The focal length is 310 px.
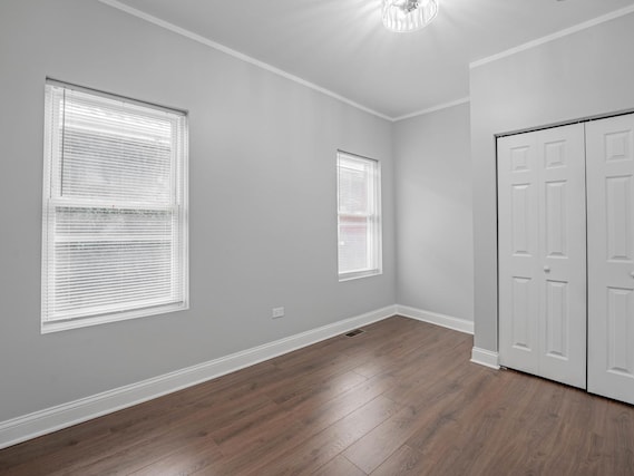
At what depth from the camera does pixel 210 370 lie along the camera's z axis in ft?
8.76

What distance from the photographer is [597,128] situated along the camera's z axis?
8.10ft

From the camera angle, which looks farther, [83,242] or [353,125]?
[353,125]

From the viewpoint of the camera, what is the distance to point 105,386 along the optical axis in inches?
84.9

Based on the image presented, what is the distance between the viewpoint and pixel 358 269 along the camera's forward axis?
430 centimetres

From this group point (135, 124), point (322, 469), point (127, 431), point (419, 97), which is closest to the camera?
point (322, 469)

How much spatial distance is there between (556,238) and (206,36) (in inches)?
137

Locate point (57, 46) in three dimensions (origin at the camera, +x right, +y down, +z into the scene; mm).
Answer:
(-1721, -1270, 1994)

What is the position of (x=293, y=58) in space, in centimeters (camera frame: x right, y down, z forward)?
(-23, -177, 300)

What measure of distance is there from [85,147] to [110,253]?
0.77 meters

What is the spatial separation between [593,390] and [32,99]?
456cm

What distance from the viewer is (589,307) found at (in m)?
2.51

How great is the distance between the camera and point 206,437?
194cm

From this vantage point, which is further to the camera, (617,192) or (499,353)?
(499,353)

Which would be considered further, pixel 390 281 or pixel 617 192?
pixel 390 281

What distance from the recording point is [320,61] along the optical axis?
3.08 metres

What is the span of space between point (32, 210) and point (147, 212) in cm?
68

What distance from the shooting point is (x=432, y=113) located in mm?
4286

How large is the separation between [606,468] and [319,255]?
2692 millimetres

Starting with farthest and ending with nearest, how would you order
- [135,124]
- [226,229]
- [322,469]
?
[226,229], [135,124], [322,469]

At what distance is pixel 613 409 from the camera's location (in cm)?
226

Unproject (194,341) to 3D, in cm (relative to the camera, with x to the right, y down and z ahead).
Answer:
(-105, 89, 260)

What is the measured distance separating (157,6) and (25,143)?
1362 mm
